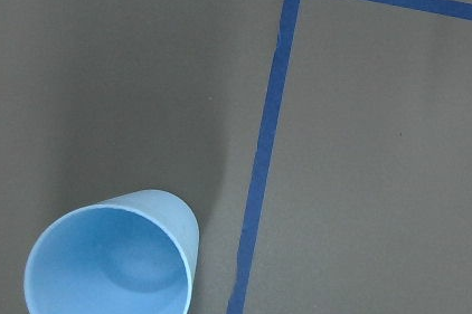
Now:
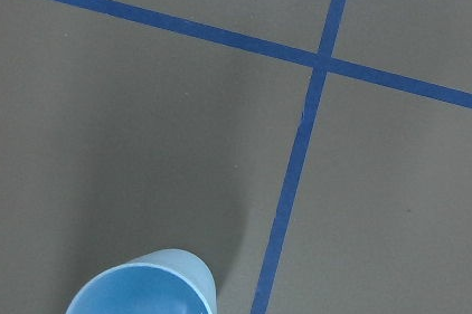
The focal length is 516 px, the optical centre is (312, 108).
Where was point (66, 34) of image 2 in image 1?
out of view
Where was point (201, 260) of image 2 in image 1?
[181, 200]
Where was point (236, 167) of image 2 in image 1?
[210, 99]
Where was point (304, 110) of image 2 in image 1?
[280, 32]
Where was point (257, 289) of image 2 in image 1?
[243, 226]
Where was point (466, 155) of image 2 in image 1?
[461, 71]
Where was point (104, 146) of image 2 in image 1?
[66, 86]
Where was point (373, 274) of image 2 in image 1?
[365, 203]
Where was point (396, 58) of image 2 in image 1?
out of view
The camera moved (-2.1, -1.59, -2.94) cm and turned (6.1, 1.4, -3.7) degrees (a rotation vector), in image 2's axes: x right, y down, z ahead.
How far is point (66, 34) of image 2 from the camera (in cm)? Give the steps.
In image 1: out of view, so can't triangulate
Depth ~ 34.6 cm
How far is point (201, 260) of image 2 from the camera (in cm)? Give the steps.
In image 1: (181, 200)
Lens distortion: small
With the camera's turn undone = (181, 200) rotated by (-6.1, -1.4, 3.7) degrees = (156, 249)
Parallax in x = 156 - 201 = -45 px
Pixels from centre = 156 - 312 = -156 px
Depth = (focal length * move right - pixels from centre * move ahead) / parallax = (516 * (-2.1) - (-156) * (-2.94)) / (-45) = (-1083.6 - 458.64) / (-45) = -1542.24 / (-45) = 34.3 cm
